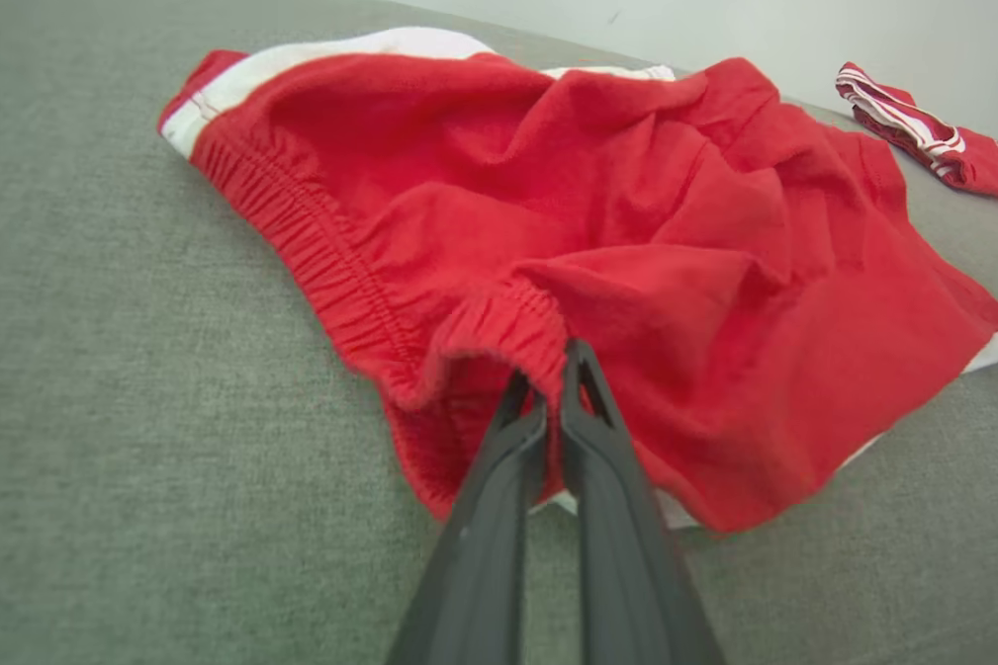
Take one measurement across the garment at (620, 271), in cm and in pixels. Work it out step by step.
True size ≈ 18.9 cm
Opposite edges: (451, 33), (787, 506)
Size in the image = √((787 − 451)² + (506 − 33)²) = 580 px
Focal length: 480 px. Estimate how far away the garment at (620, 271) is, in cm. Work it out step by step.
Distance from the camera = focal length × true size ÷ size in the image = 480 × 18.9 ÷ 580 = 15.6 cm
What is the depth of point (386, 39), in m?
0.156
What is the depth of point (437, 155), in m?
0.152
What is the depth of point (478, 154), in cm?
15.2
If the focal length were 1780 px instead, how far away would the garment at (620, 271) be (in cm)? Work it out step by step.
Distance from the camera = focal length × true size ÷ size in the image = 1780 × 18.9 ÷ 580 = 58.0 cm
